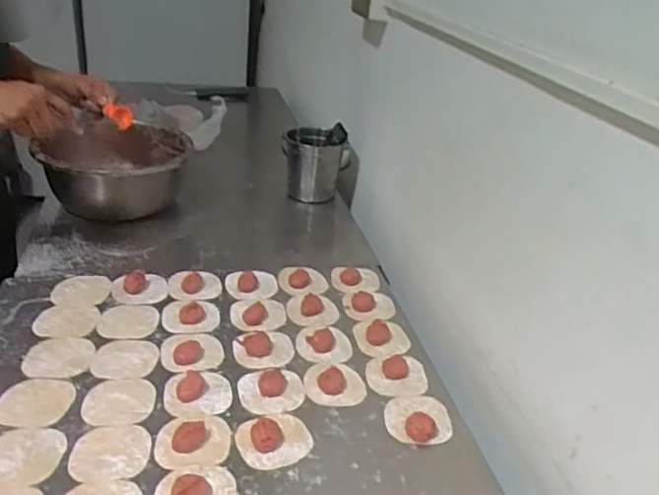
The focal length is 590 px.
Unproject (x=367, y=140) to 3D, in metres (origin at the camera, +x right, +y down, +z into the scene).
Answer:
(0.077, -0.214, 1.176)

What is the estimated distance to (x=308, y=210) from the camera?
127.0 cm

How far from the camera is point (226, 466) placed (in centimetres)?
65.0

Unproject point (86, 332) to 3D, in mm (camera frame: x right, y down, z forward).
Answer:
(-342, 120, 826)

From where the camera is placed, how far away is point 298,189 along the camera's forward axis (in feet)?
3.994

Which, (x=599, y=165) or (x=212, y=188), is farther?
(x=212, y=188)

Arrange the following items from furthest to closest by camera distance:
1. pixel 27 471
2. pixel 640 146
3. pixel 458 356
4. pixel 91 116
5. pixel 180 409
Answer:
pixel 91 116, pixel 458 356, pixel 180 409, pixel 27 471, pixel 640 146

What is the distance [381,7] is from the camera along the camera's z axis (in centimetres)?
106.8

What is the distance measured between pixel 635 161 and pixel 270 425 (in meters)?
0.488

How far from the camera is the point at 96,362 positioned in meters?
0.776

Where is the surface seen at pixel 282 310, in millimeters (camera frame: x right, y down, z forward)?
(-74, 97, 913)

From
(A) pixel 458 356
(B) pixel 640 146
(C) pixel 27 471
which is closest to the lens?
(B) pixel 640 146

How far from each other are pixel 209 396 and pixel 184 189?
56.5 cm

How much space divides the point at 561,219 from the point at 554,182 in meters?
0.072

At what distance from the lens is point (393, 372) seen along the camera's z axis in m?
0.807

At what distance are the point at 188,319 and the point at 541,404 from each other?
500mm

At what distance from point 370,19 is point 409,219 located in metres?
0.362

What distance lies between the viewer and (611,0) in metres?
1.192

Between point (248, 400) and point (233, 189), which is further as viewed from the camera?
point (233, 189)

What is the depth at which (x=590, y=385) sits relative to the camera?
57.8 cm

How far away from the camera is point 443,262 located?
0.981m

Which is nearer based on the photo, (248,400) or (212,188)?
(248,400)

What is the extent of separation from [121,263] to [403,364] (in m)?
0.499
